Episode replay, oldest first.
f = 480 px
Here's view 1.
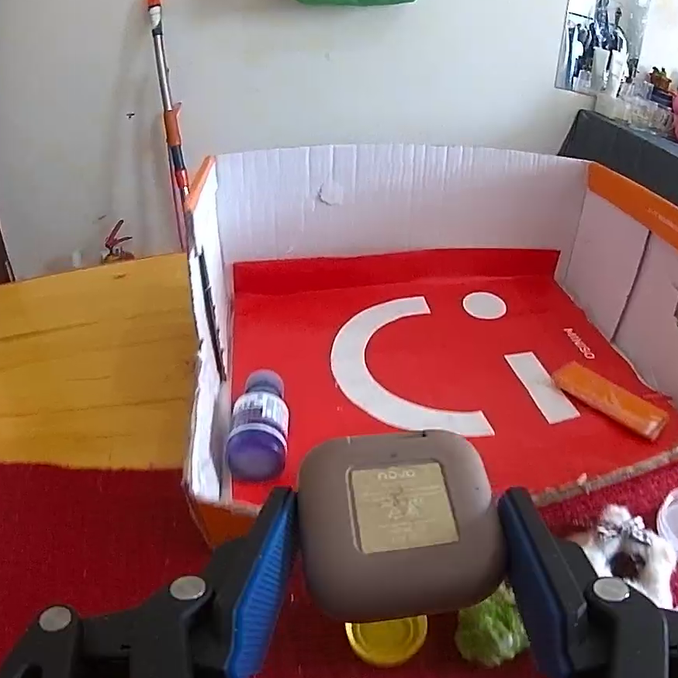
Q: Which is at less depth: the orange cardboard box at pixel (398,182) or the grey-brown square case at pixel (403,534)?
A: The grey-brown square case
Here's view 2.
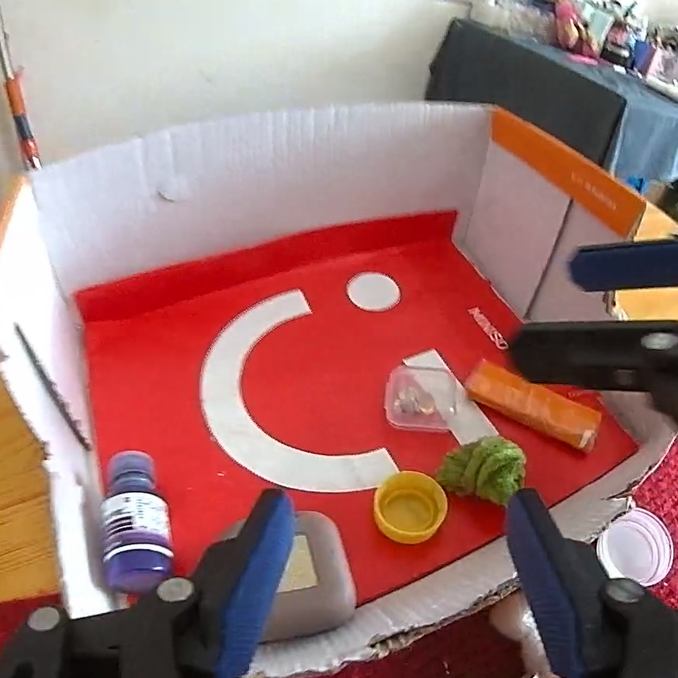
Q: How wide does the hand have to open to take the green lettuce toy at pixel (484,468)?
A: About 3.7 centimeters
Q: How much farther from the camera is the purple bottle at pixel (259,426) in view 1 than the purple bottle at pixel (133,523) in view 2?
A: 5.2 centimeters
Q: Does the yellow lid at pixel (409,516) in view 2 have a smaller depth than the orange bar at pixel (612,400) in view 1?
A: Yes
